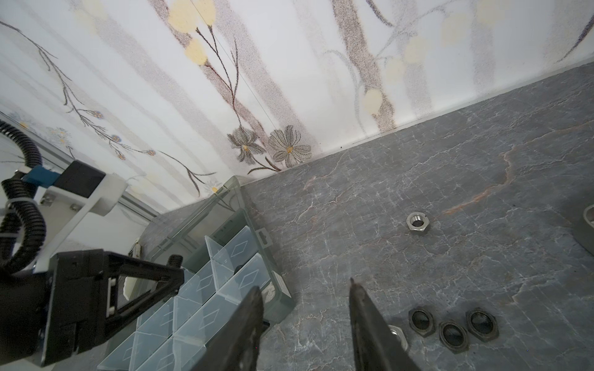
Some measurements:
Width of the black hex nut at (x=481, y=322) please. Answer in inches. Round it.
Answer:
1 inch
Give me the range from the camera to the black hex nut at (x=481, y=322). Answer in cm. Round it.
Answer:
18 centimetres
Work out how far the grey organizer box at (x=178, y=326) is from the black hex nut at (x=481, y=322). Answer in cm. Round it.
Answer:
35 centimetres
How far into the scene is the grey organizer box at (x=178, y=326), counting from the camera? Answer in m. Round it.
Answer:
0.29 metres
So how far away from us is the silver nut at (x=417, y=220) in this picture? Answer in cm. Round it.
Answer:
27 centimetres
